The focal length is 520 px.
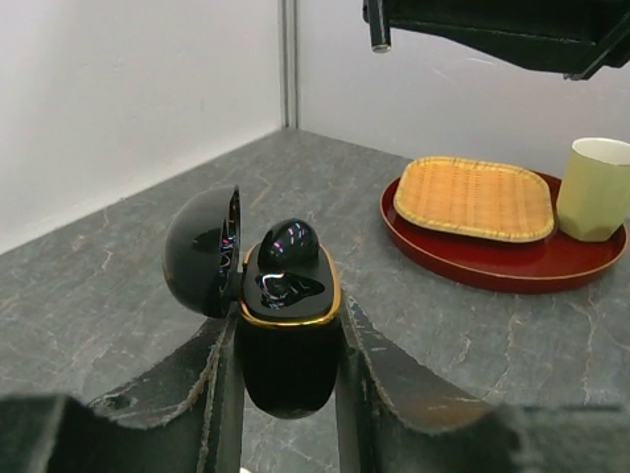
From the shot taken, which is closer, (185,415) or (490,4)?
(185,415)

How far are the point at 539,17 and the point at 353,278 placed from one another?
0.44m

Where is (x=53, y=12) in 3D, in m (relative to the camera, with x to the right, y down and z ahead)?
(-0.323, -0.277, 0.626)

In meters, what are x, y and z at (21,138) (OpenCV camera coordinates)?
(-0.372, -0.125, 0.643)

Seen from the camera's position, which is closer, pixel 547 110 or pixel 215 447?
pixel 215 447

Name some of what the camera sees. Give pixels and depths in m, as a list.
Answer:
- charging case [288, 344]: 0.109 m

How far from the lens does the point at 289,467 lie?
38.8 cm

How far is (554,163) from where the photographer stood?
2.565 feet

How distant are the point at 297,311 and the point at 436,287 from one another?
1.612ft

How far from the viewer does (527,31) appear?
17.0 cm

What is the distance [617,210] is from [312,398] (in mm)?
615

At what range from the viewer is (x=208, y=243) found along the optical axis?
10.6 centimetres

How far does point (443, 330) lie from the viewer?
20.42 inches

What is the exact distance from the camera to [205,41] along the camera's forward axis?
831mm

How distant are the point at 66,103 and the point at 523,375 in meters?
0.64

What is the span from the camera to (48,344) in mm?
496

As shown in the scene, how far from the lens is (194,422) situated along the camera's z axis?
67 mm

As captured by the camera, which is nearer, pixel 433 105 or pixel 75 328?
pixel 75 328
